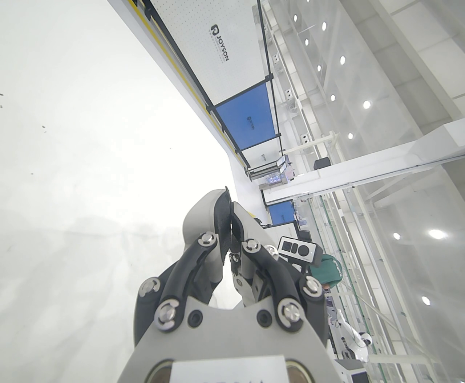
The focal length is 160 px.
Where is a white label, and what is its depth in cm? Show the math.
Pixel: (260, 369)
Edge pixels: (172, 369), (286, 369)
Size in the image = 286 - 172 = 114 px
Real size ≈ 3.4 cm
Distance from the camera = focal length × real size / size in the image = 160 × 3.4 / 114 = 4.8 cm
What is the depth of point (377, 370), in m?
3.643
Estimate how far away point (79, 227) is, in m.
0.159
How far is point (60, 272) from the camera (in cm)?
13.7
